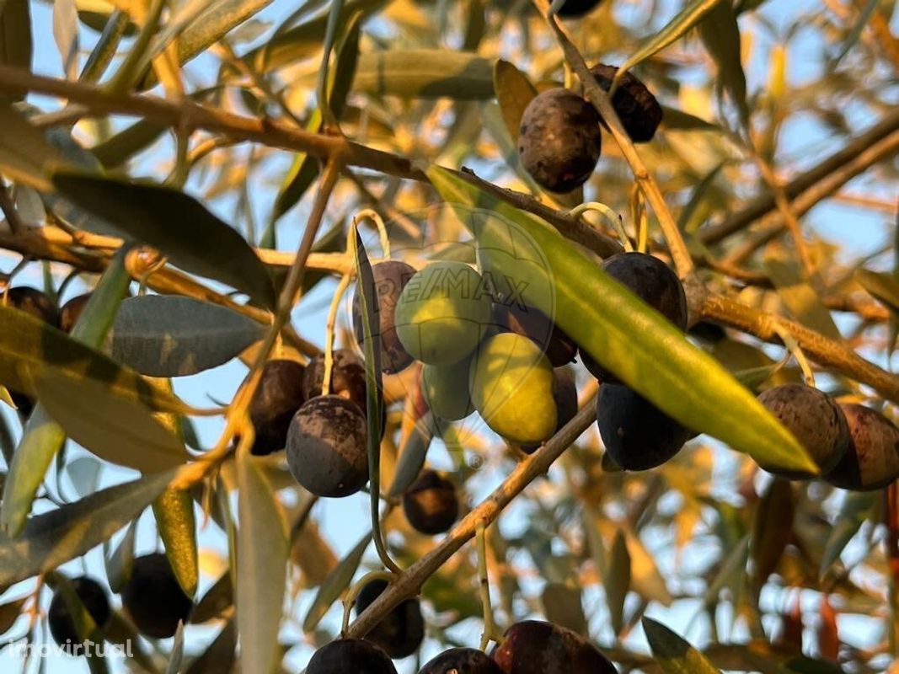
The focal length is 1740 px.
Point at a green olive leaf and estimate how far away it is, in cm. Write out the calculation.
Position in the image: (625, 331)
Edges: (428, 172), (816, 471)
Apparent size = √((816 − 428)² + (471 − 172)²) = 490 px
Real size ≈ 7.3 cm
Distance from the camera = focal length × real size / apparent size = 1740 × 7.3 / 490 = 25.9 cm
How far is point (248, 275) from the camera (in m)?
0.280
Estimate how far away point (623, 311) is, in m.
0.260
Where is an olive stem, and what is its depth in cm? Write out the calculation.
Position in the image: (484, 584)
Edges: (480, 521), (486, 649)
Apparent size = √((486 − 480)² + (649 − 521)²) = 128 px
Real size ≈ 2.2 cm
Distance from the camera = focal length × real size / apparent size = 1740 × 2.2 / 128 = 29.9 cm
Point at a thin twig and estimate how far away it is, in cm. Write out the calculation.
Position in the image: (472, 522)
Edges: (348, 635), (594, 409)
Apparent size = √((594 − 348)² + (635 − 409)²) = 334 px
Real size ≈ 6.0 cm
Distance from the camera = focal length × real size / apparent size = 1740 × 6.0 / 334 = 31.3 cm
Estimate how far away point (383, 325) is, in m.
0.315
